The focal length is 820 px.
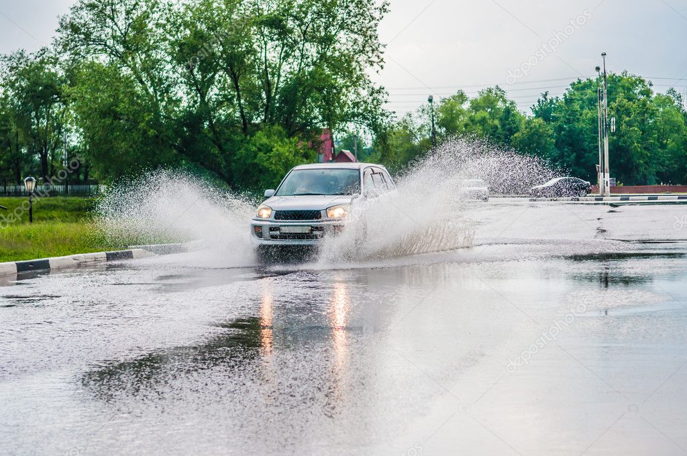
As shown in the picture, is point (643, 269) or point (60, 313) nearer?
point (60, 313)

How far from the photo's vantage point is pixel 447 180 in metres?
19.1

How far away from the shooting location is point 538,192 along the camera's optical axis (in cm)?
6444

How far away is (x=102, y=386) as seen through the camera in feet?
18.8

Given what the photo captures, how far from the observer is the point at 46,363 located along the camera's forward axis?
6512 mm

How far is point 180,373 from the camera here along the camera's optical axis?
612cm

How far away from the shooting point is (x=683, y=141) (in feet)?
249

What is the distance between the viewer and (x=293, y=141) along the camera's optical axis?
31.4m

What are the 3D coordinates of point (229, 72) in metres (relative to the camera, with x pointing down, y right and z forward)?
(-6.24, -4.57, 32.84)

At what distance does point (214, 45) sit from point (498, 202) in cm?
2740

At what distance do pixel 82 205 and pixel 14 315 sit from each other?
44186 millimetres

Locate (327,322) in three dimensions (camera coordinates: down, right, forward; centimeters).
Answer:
(96, -16, 825)

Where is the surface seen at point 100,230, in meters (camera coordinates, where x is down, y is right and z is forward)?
(0.07, -6.81, 22.89)

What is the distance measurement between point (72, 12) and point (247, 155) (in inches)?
1031

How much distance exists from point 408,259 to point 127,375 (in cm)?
951

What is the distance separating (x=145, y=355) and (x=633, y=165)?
247ft

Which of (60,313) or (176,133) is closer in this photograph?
(60,313)

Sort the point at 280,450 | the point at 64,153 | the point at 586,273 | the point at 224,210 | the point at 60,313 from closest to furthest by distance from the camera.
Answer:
the point at 280,450 → the point at 60,313 → the point at 586,273 → the point at 224,210 → the point at 64,153

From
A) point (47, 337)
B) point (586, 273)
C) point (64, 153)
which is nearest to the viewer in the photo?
point (47, 337)

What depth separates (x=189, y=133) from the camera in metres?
32.9

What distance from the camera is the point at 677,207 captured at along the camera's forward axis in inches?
1469

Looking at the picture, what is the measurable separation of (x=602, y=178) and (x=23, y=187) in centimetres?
4996

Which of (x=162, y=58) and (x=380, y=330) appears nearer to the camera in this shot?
(x=380, y=330)
